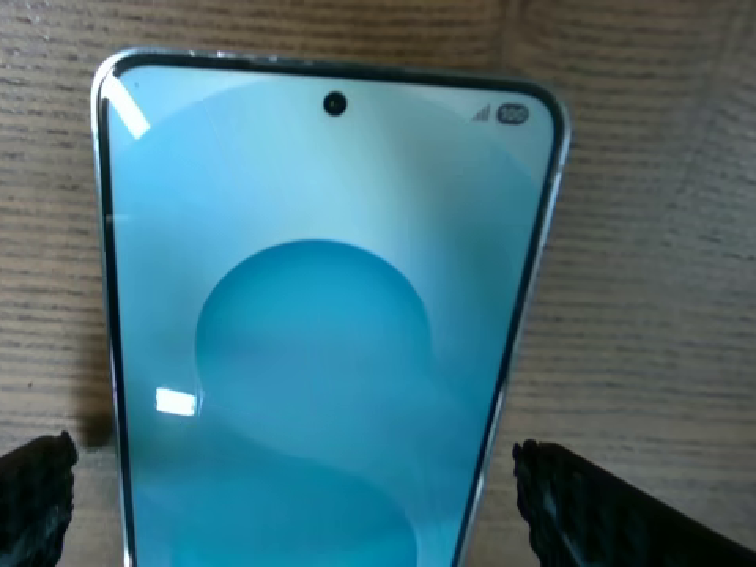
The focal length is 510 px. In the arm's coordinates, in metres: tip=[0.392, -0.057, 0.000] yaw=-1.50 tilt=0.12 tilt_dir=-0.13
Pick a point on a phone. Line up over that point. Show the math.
Phone: pixel (329, 191)
Going straight down, the gripper lands at: (299, 455)
Error right in the image ≈ 0.004 m
Error up in the image ≈ 0.051 m
Image right, in the arm's axes = (cos(yaw), sin(yaw)) = (cos(-1.50), sin(-1.50)) = (0.071, -0.997)
Image up, in the arm's axes = (-sin(yaw), cos(yaw)) = (0.997, 0.071)
Move = error right × image right + error up × image up = 0.004 × (0.071, -0.997) + 0.051 × (0.997, 0.071) = (0.051, 0.000) m
Target = tip + move = (0.392, -0.057) + (0.051, 0.000) = (0.443, -0.057) m
Length of the move = √(0.051² + 0.000²) = 0.051 m
Lined up before the move (within 0.02 m)? 0.051 ≥ 0.02, so no
